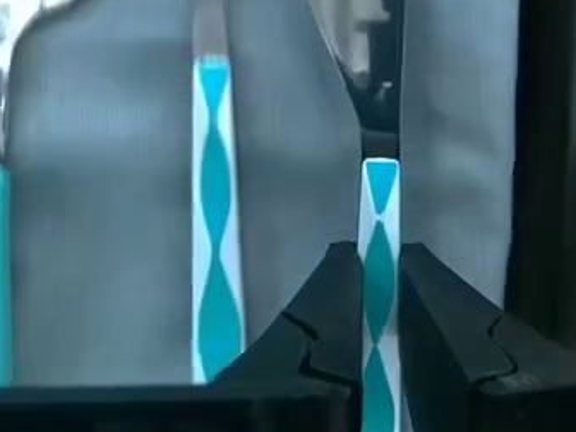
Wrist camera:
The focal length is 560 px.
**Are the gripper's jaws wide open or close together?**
Close together

**i need the depth for the spot located at 117,182
(in m) Roughly is fine.**
0.12

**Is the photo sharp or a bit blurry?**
The photo is a bit soft and blurry.

**The spot located at 211,216 is how far from the camera, in m? Roughly is fine.**
0.11

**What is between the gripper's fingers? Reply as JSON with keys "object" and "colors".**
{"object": "patterned utensil handle", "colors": ["teal", "white"]}

**Length of the straight line joining the spot located at 211,216 and the spot located at 117,182, in m? Roughly is fine.**
0.02

**Please estimate how far the surface at 575,297 lies from the surface at 223,172. (in m) Roughly is fine.**
0.08

